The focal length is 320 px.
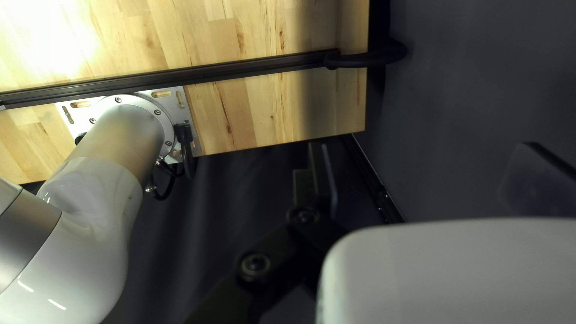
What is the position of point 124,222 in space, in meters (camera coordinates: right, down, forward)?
(-0.159, 0.062, 0.314)

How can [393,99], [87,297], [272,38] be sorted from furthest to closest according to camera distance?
[393,99]
[272,38]
[87,297]

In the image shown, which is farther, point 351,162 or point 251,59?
point 351,162

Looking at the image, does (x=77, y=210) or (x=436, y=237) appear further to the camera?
(x=77, y=210)

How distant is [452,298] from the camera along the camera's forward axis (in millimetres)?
61

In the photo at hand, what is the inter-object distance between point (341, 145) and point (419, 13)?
1.386ft

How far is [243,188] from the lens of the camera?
0.76 metres

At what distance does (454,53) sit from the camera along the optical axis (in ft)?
1.30

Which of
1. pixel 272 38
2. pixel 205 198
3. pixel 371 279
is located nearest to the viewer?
pixel 371 279

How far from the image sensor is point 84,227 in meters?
0.28

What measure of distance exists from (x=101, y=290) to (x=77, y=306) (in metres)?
0.02

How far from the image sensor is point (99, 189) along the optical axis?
0.33 meters

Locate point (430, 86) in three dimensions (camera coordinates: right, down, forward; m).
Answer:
(0.210, -0.107, 0.460)

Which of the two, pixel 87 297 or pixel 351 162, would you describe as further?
pixel 351 162

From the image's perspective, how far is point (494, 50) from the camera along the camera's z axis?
0.34 m

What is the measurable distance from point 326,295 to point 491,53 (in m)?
0.38

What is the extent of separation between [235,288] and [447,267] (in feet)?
0.18

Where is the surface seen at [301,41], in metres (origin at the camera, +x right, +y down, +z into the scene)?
(0.024, -0.172, 0.462)

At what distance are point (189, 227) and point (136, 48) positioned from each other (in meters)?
0.40

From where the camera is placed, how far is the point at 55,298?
0.26m

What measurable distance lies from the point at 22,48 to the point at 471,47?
1.872 ft

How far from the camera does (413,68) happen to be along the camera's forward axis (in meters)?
0.49

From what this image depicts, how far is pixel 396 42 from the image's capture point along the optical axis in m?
0.49
